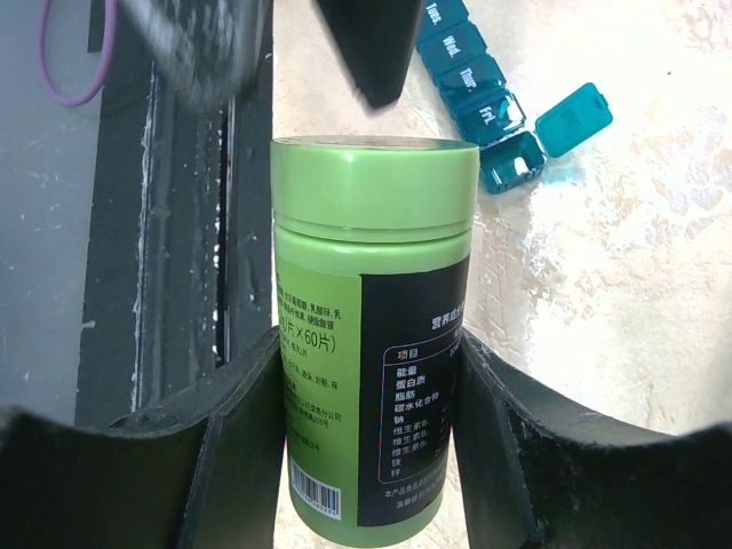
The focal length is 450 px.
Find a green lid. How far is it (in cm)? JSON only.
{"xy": [387, 189], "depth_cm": 8.6}
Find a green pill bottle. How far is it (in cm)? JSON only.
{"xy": [374, 211], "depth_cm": 8.8}
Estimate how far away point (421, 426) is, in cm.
11.1
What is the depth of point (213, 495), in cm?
7.3
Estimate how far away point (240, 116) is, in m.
0.350
